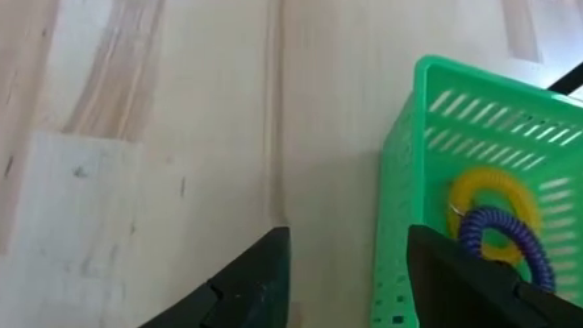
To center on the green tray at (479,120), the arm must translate right.
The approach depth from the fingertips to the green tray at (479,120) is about 93 mm.
